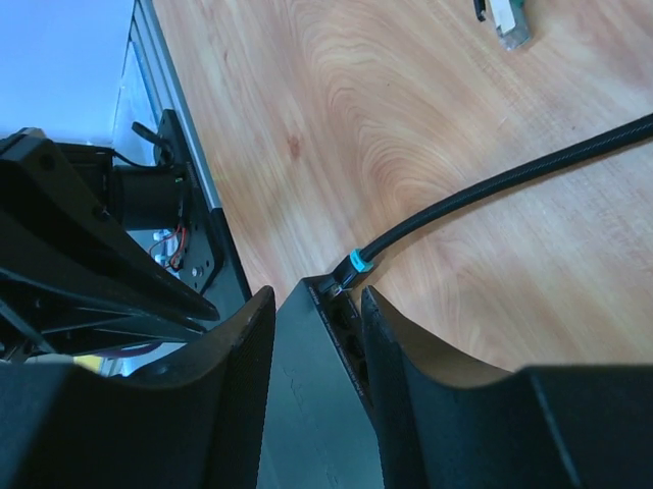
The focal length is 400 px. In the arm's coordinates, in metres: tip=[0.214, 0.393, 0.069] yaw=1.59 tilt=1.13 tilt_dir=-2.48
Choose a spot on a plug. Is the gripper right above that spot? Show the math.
Plug: at (349, 269)
Where the gripper would land: (415, 282)
Gap right in the image ≈ -0.028 m
Gap up in the image ≈ 0.006 m
Image right, in the arm's axes = (cos(yaw), sin(yaw)) = (cos(1.59), sin(1.59)) = (-0.019, 1.000)
Image up, in the arm's axes = (-sin(yaw), cos(yaw)) = (-1.000, -0.019)
Move = gap right × image right + gap up × image up = -0.028 × (-0.019, 1.000) + 0.006 × (-1.000, -0.019) = (-0.005, -0.028) m
Target = tip + move = (0.214, 0.393) + (-0.005, -0.028) = (0.209, 0.365) m
Distance to move = √((-0.005)² + (-0.028)²) = 0.028 m
Lined up (within 0.02 m)? 0.028 ≥ 0.02, so no
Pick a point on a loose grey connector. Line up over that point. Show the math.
Loose grey connector: at (507, 20)
Where the gripper would land: (415, 282)
Gap right in the image ≈ 0.050 m
Gap up in the image ≈ 0.095 m
Image right, in the arm's axes = (cos(yaw), sin(yaw)) = (cos(1.59), sin(1.59)) = (-0.019, 1.000)
Image up, in the arm's axes = (-sin(yaw), cos(yaw)) = (-1.000, -0.019)
Move = gap right × image right + gap up × image up = 0.050 × (-0.019, 1.000) + 0.095 × (-1.000, -0.019) = (-0.096, 0.048) m
Target = tip + move = (0.214, 0.393) + (-0.096, 0.048) = (0.118, 0.441) m
Distance to move = √((-0.096)² + 0.048²) = 0.107 m
Already lined up (within 0.02 m)? 0.107 ≥ 0.02, so no
